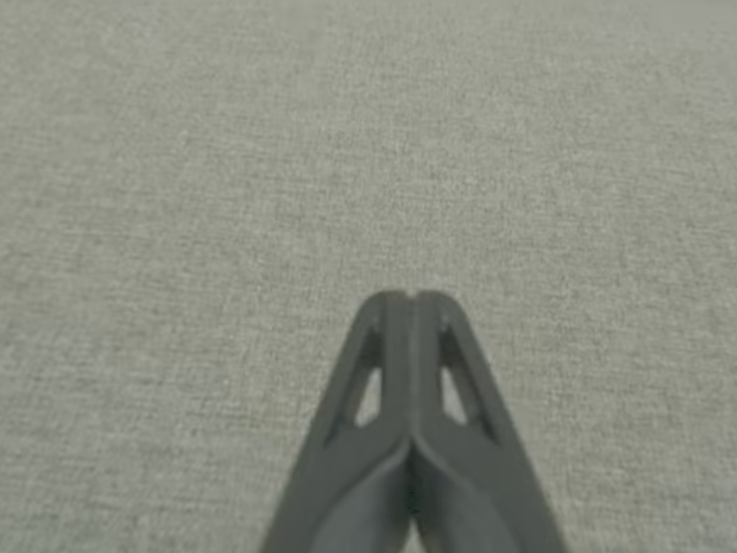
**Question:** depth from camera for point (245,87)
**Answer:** 27.8 centimetres

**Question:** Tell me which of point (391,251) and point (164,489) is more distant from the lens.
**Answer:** point (391,251)

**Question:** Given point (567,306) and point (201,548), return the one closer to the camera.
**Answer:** point (201,548)

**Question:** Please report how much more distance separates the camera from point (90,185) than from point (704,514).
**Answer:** 6.8 centimetres

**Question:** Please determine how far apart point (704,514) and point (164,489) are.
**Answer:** 10.7 centimetres

